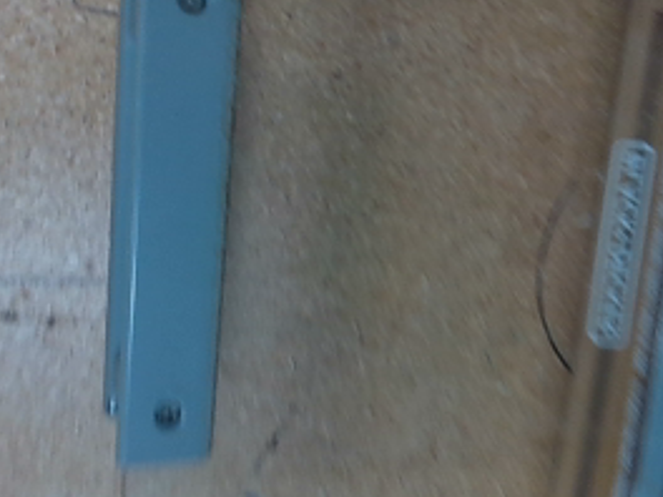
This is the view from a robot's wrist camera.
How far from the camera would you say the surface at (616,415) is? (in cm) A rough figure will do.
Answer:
25 cm.
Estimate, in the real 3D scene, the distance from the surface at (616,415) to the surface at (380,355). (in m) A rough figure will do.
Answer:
0.08 m.
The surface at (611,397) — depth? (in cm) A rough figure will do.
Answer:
25 cm.
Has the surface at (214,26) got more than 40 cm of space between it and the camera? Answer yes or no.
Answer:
No.
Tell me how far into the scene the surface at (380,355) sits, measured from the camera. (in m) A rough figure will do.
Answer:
0.28 m.
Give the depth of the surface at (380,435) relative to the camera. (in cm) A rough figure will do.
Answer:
28 cm.
